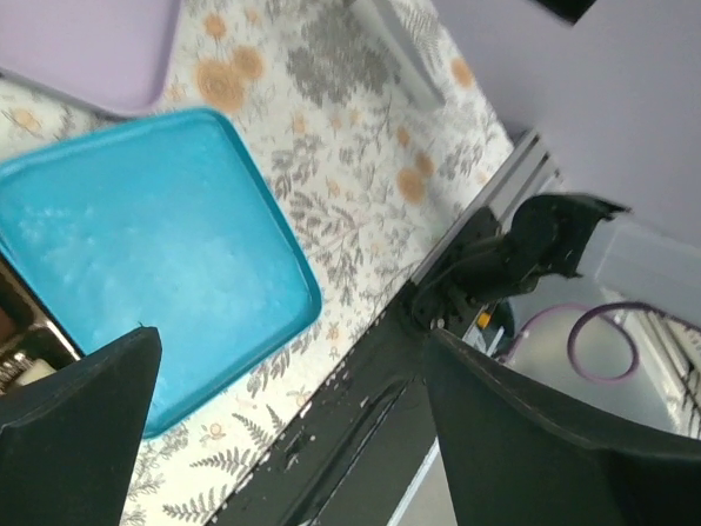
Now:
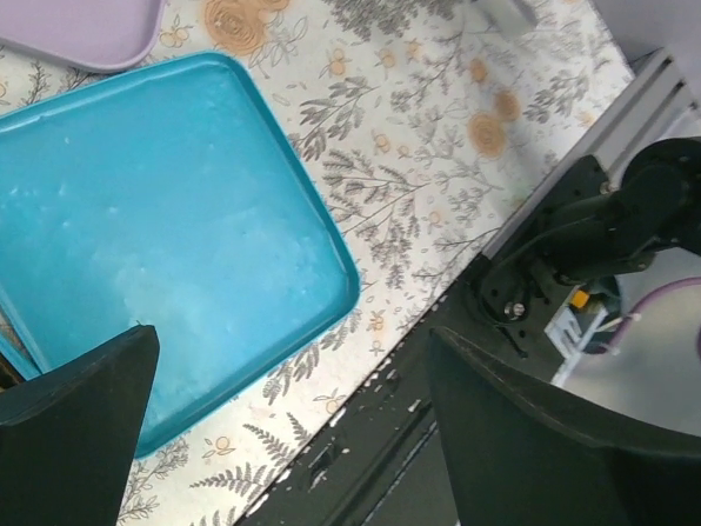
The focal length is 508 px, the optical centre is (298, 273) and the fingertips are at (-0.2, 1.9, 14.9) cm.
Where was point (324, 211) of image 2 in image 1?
[292, 239]
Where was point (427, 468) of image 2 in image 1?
[376, 453]
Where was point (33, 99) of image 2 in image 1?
[63, 135]
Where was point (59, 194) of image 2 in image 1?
[85, 215]
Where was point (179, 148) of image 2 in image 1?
[180, 183]
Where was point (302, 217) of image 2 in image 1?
[275, 244]
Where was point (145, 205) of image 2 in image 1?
[154, 227]
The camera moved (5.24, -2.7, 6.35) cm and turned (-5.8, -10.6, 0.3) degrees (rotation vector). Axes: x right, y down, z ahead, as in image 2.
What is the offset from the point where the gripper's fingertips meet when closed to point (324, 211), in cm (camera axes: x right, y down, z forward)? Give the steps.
Same point in image 1: (292, 239)
Lens distortion: small
Without the rotation = (292, 239) rotated by (5.8, 10.6, -0.3) degrees = (387, 186)
Shift in x = 387 - 324 = 63 px
Pixels from centre = 387 - 298 = 89 px
Depth = (focal length * move right - pixels from centre * move ahead) / shift = (508 * 5.24 - 89 * 6.35) / 63 = (2661.92 - 565.15) / 63 = 2096.77 / 63 = 33.3 cm
Right of the camera = (x - centre x) * depth / focal length = (324 - 298) * 33.3 / 508 = 1.7 cm
Down from the camera = (y - centre y) * depth / focal length = (211 - 273) * 33.3 / 508 = -4.1 cm
Offset = (right, down, depth) - fingertips = (1.7, -4.1, 33.3) - (-0.2, 1.9, 14.9) = (1.9, -6.0, 18.4) cm
Would the fingertips close on that exact spot? no
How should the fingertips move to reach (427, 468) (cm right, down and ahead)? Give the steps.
Same point in image 1: (376, 453)
Lens distortion: small
Without the rotation = (376, 453) rotated by (5.8, 10.6, -0.3) degrees = (473, 403)
Shift in y = 403 - 468 = -65 px
Pixels from centre = 403 - 273 = 130 px
Depth = (focal length * move down - pixels from centre * move ahead) / shift = (508 * (-2.7) - 130 * 6.35) / (-65) = (-1371.6 - 825.5) / (-65) = -2197.1 / (-65) = 33.8 cm
Right of the camera = (x - centre x) * depth / focal length = (427 - 298) * 33.8 / 508 = 8.6 cm
Down from the camera = (y - centre y) * depth / focal length = (468 - 273) * 33.8 / 508 = 13.0 cm
Offset = (right, down, depth) - fingertips = (8.6, 13.0, 33.8) - (-0.2, 1.9, 14.9) = (8.8, 11.1, 18.9) cm
Would the fingertips close on that exact spot? no
